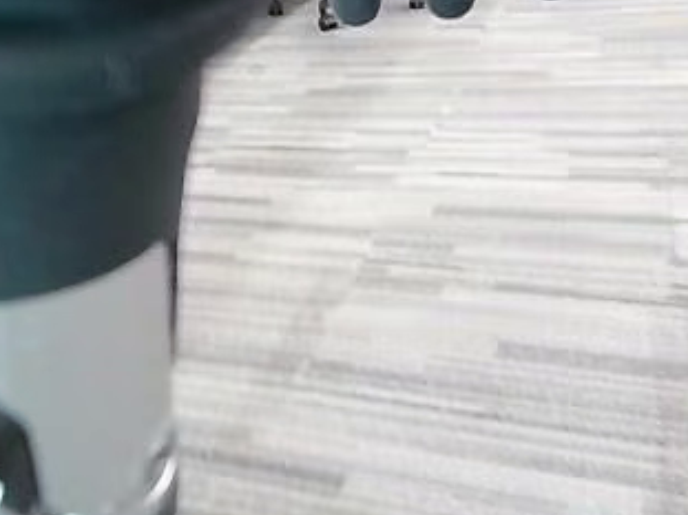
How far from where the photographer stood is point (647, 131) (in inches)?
49.79

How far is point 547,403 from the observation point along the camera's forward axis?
834 millimetres

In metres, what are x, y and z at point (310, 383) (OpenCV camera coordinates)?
(-0.043, 0.157, 0.898)

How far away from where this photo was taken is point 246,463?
807 mm

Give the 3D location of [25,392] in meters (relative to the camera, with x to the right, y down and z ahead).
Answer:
(-0.030, 0.013, 0.066)

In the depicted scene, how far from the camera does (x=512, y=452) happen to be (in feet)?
2.57

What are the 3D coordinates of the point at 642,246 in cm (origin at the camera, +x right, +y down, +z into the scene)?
(43.2, -1.8, 103.0)

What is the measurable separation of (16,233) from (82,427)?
23 millimetres

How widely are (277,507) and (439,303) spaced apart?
364mm

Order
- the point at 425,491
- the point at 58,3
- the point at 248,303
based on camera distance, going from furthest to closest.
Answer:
the point at 248,303
the point at 425,491
the point at 58,3

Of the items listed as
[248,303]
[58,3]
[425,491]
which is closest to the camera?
[58,3]

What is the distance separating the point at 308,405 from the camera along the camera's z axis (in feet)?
2.85

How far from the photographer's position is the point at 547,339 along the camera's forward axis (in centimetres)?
91.6

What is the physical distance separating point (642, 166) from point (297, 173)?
598mm

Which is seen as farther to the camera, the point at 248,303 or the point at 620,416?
the point at 248,303

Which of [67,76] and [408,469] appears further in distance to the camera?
[408,469]

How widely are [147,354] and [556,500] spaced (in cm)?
72.9

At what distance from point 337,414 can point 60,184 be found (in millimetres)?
822

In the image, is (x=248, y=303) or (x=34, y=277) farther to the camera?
(x=248, y=303)

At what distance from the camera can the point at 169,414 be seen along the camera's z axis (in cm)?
8.2

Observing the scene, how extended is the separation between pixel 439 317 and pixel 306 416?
23.3 centimetres

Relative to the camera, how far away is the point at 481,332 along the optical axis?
93.5cm

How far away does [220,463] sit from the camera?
31.92 inches
